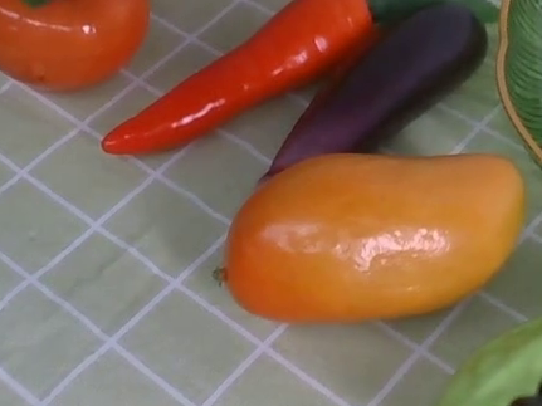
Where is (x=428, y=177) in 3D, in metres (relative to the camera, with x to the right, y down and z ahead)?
(0.060, -0.010, 0.448)

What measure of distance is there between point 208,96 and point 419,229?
0.428ft

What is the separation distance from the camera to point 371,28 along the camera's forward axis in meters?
0.54

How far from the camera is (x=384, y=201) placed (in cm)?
43.8

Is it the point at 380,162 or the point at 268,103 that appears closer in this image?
the point at 380,162

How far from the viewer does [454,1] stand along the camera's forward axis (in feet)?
1.81

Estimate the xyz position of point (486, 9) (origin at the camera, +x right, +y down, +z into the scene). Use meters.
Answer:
(0.103, -0.094, 0.570)

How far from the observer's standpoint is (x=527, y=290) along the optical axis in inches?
19.23

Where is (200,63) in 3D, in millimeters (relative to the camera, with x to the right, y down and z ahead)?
(-35, -70, 573)

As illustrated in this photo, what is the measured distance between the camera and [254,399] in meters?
0.45

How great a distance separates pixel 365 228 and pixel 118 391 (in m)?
0.12

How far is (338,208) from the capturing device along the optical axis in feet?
1.43

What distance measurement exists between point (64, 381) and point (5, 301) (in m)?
0.05

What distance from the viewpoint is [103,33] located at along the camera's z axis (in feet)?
1.70

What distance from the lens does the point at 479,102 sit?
55.7 cm

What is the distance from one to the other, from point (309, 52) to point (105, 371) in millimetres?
179

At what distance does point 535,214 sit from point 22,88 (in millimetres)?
250

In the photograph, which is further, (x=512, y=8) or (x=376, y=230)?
(x=512, y=8)

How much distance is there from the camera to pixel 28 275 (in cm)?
48.6

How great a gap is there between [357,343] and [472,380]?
0.07 m

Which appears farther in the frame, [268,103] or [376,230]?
[268,103]
